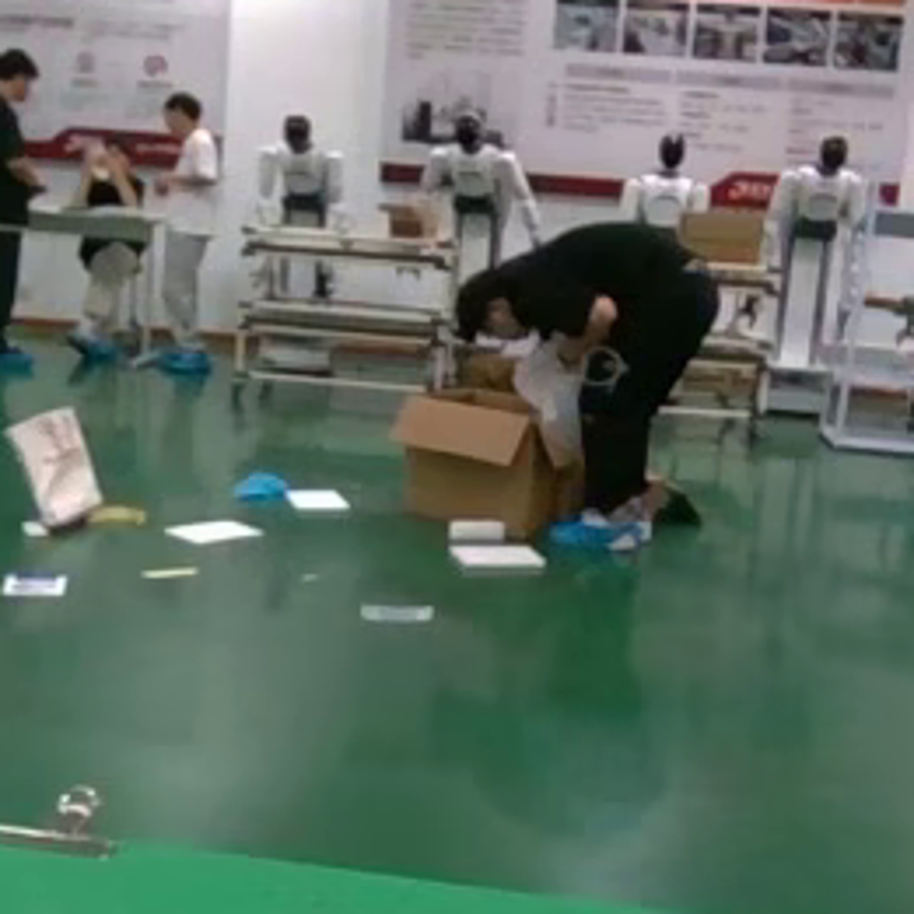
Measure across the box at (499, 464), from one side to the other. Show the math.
True size: about 50.5 cm
Opposite edges: (407, 464), (555, 464)
Size in pixels = 555 - 407 = 148 px
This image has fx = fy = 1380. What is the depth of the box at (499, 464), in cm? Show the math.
Distance from the camera = focal length * true size / size in pixels = 1380 * 50.5 / 148 = 470.9 cm
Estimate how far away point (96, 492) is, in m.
4.398
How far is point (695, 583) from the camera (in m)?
4.089
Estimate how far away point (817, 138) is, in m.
6.427
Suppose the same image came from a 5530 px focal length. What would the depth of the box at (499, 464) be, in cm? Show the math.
Distance from the camera = focal length * true size / size in pixels = 5530 * 50.5 / 148 = 1886.9 cm
